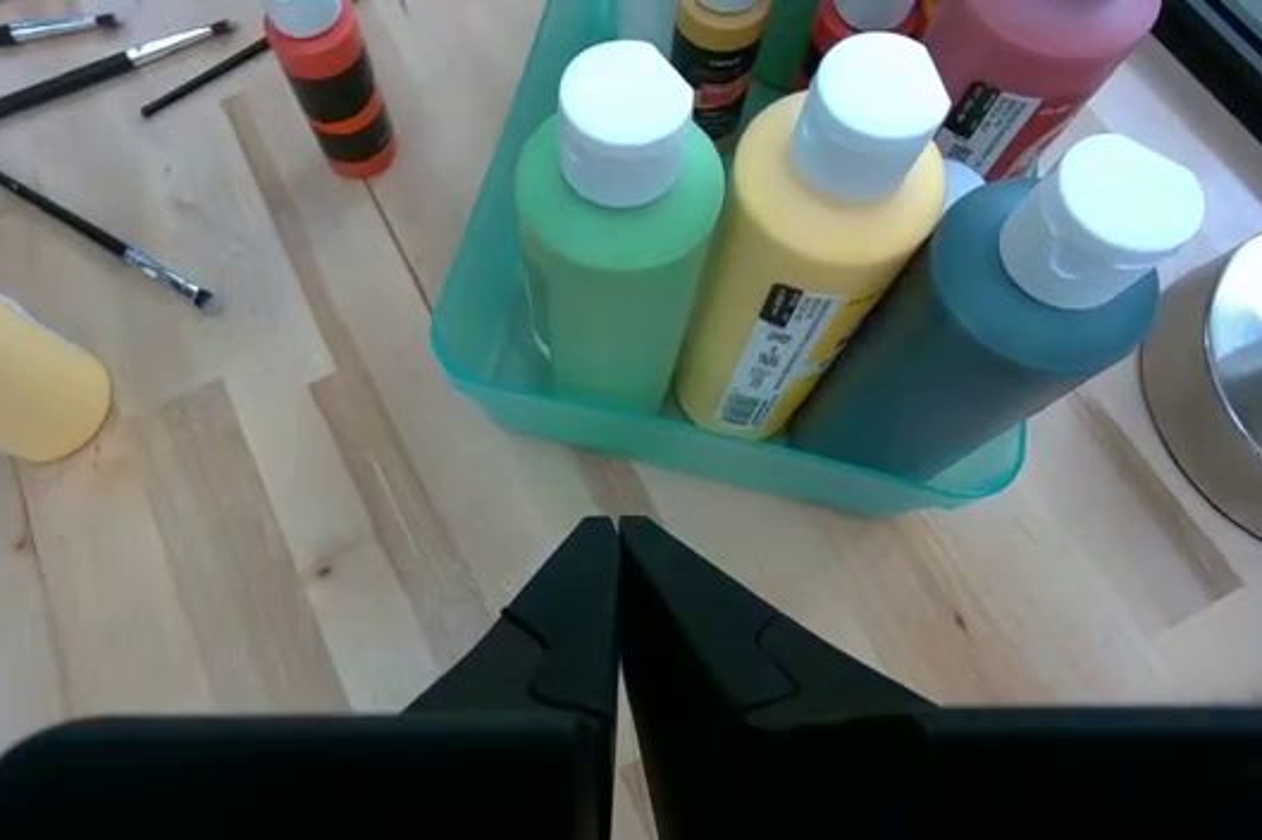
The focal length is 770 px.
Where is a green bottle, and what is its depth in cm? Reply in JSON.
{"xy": [621, 170], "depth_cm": 15.6}
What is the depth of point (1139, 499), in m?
0.288
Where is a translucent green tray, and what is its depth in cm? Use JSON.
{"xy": [483, 344], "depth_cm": 30.1}
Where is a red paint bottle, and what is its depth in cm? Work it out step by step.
Position in the image: (313, 34)
Endpoints: (297, 96), (372, 71)
Span in pixels = √((372 - 297)² + (96 - 71)²) = 79 px
True span ≈ 3.0 cm
Distance = focal length · true span / span in pixels = 770 · 3.0 / 79 = 29.2 cm
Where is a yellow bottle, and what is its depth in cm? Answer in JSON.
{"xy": [838, 177], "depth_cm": 16.4}
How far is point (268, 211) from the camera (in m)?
0.341
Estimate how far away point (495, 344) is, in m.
0.314
